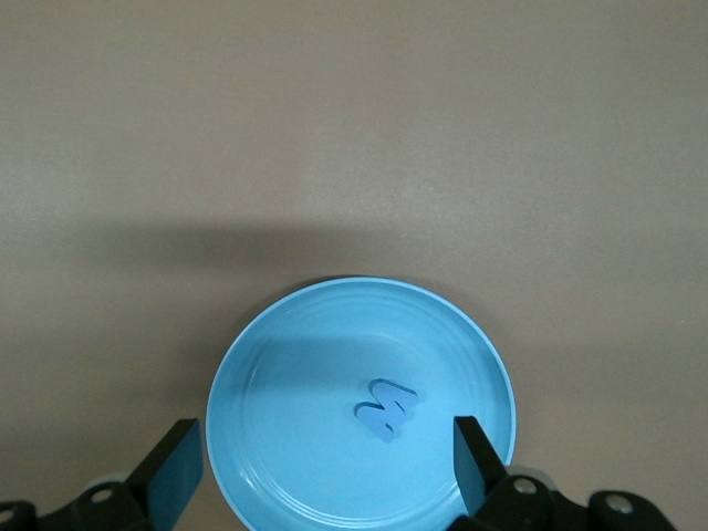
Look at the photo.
Question: Along the gripper's pointing direction, would the blue plate near (340,389) lie beyond a 91 mm advance?
Answer: Yes.

Question: Sideways distance, fingertips to the blue plate near (340,389)?
Answer: 1 mm right.

